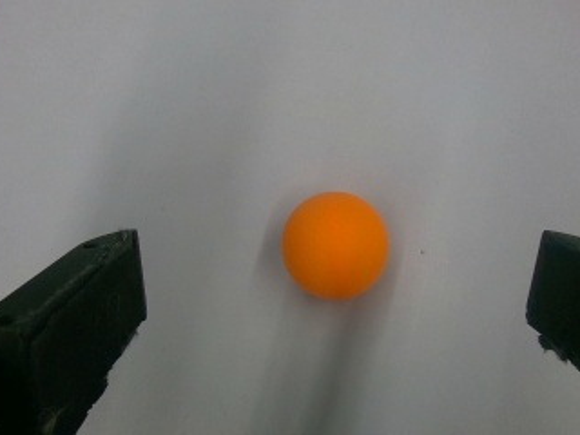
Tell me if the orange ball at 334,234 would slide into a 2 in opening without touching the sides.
yes
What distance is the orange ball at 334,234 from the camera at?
That's 138 mm.
